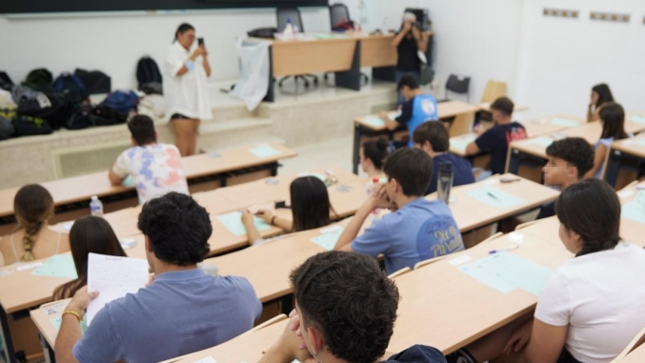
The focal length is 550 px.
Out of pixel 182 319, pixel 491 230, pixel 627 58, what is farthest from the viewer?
pixel 627 58

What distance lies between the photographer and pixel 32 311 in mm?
2268

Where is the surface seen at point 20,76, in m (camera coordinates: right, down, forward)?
(-3.79, -1.32, 6.91)

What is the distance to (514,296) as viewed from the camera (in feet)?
7.55

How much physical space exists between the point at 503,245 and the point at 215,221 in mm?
1641

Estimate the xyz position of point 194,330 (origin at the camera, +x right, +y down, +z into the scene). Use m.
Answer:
(-0.44, 0.51, 1.88)

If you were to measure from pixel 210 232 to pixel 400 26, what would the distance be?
7.50 m

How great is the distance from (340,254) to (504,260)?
155cm

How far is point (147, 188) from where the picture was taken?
3.76 metres

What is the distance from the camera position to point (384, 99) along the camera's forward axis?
839 cm

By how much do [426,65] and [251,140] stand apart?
318 cm

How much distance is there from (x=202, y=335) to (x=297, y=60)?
597 cm

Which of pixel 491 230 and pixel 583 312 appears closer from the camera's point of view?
pixel 583 312

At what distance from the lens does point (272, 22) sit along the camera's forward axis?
8884mm

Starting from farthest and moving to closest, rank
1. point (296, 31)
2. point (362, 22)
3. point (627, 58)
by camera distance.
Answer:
point (362, 22) > point (296, 31) > point (627, 58)

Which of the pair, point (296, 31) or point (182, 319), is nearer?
point (182, 319)

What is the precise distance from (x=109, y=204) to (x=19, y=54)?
154 inches

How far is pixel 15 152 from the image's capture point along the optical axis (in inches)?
222

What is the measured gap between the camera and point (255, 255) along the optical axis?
110 inches

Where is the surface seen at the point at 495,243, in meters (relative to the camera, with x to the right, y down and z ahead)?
(0.89, 0.32, 2.86)

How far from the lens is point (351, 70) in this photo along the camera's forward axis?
825 cm

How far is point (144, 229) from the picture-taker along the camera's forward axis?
192 cm

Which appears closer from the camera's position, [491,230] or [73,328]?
[73,328]
